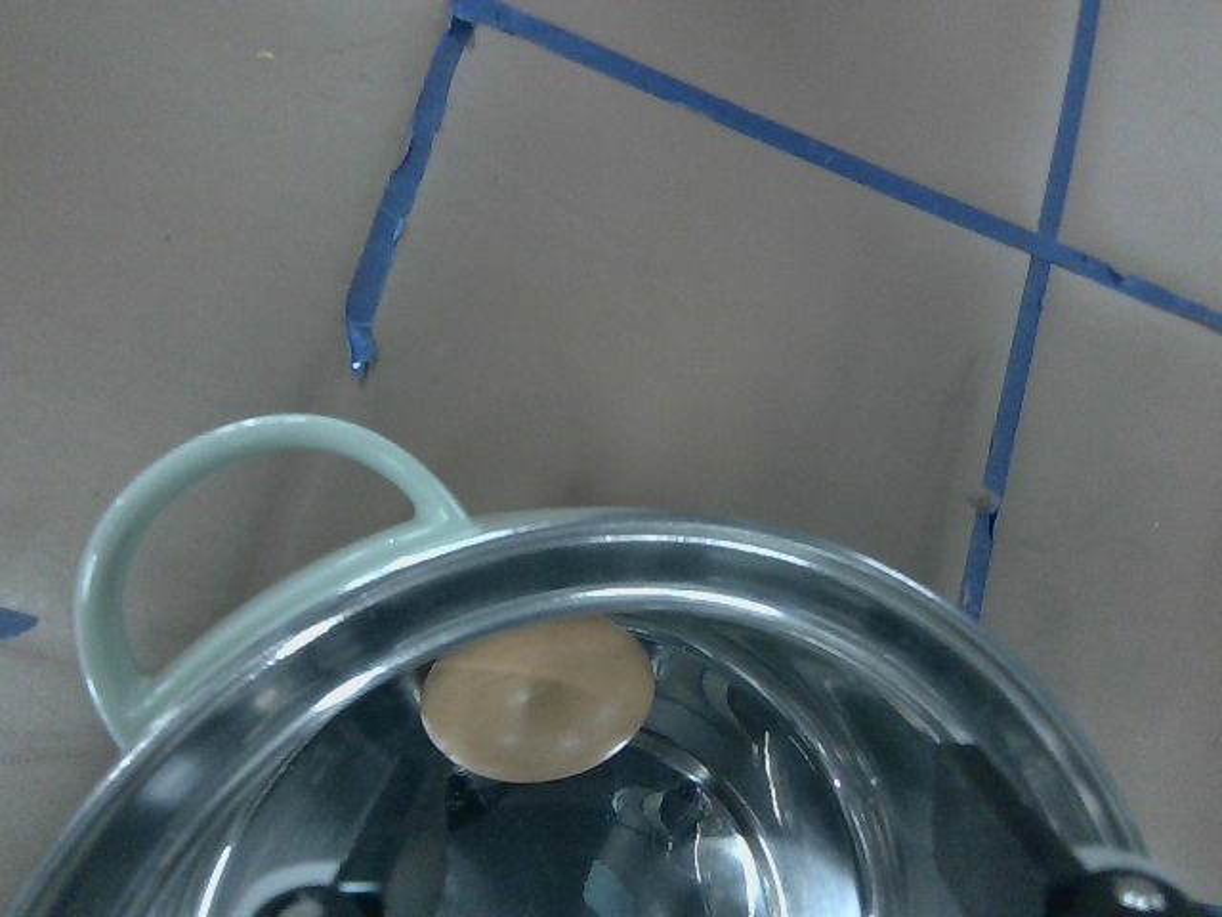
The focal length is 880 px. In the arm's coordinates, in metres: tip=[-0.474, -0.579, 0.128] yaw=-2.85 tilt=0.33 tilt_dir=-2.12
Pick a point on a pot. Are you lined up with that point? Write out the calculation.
Pot: pixel (842, 755)
Spot straight below the gripper: (602, 718)
Gap right in the image: about 0.065 m
Gap up in the image: about -0.012 m
Image right, in the arm's axes = (cos(yaw), sin(yaw)) = (cos(-2.85), sin(-2.85)) = (-0.958, -0.287)
Image up, in the arm's axes = (-sin(yaw), cos(yaw)) = (0.287, -0.958)
Move = gap right * image right + gap up * image up = 0.065 * (-0.958, -0.287) + (-0.012) * (0.287, -0.958) = (-0.066, -0.007) m
Goal = tip + move = (-0.474, -0.579) + (-0.066, -0.007) = (-0.540, -0.586) m
Length of the move = sqrt((-0.066)^2 + (-0.007)^2) = 0.066 m
Lined up (within 0.02 m)? 0.066 >= 0.02, so no
